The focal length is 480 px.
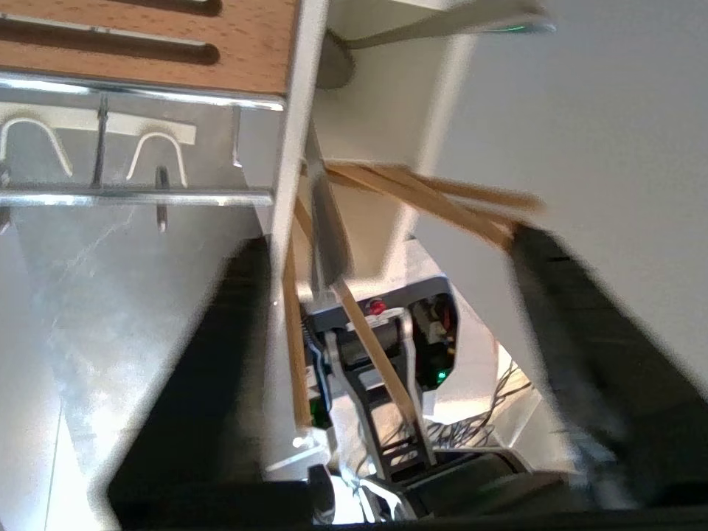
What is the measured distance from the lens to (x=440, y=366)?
0.930m

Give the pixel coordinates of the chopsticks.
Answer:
(417, 195)

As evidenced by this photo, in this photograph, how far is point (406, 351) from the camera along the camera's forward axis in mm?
895

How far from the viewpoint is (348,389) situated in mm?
860

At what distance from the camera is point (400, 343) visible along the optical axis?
885mm

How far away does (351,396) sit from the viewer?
2.847 ft

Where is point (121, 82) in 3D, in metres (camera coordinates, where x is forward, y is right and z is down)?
(0.191, -0.093, -0.073)

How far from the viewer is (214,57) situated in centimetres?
19.7

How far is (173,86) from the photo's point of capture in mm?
196

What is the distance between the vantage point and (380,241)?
27.9 cm
